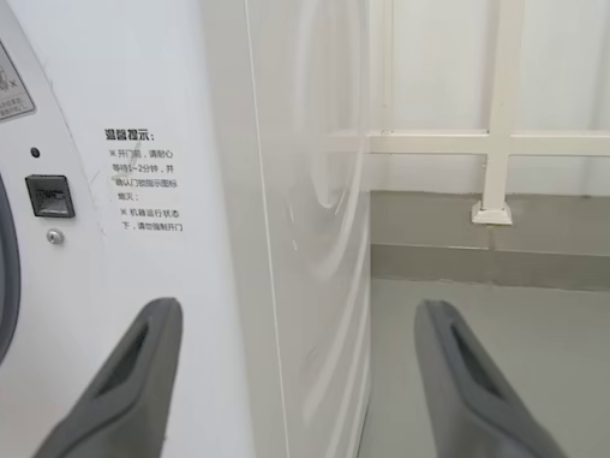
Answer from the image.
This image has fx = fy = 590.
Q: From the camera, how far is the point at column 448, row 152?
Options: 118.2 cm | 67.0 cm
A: 118.2 cm
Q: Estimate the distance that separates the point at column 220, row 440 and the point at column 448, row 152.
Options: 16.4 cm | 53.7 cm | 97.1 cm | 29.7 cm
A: 97.1 cm
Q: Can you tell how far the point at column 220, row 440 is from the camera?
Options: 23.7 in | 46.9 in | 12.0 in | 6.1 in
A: 12.0 in
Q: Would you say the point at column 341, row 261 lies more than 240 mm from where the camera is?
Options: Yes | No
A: Yes
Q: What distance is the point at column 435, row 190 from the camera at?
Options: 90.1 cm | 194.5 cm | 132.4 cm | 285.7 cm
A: 132.4 cm
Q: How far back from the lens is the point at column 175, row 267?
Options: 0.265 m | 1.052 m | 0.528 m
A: 0.265 m
